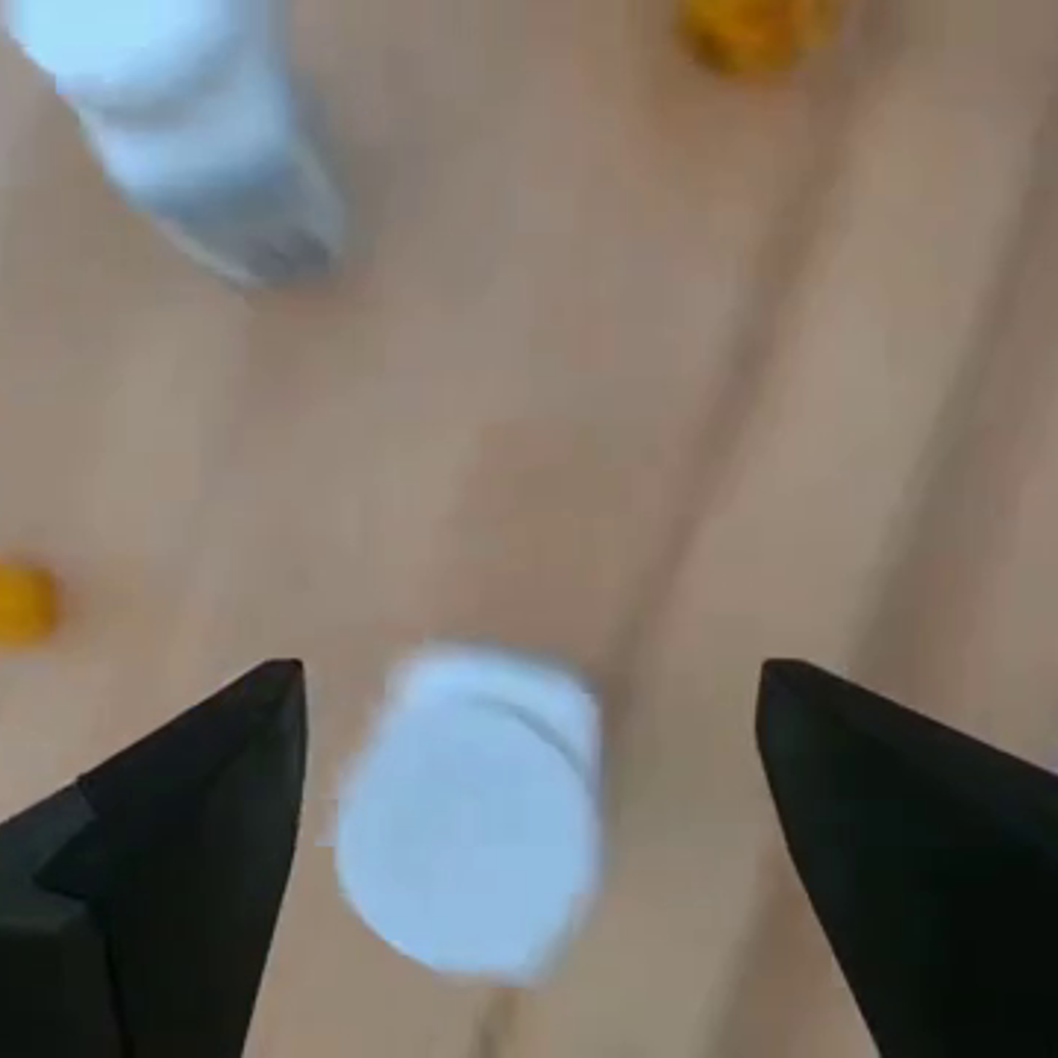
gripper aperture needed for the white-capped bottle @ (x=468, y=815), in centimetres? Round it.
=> 4 centimeters
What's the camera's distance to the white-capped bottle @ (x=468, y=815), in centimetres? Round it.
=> 14 centimeters
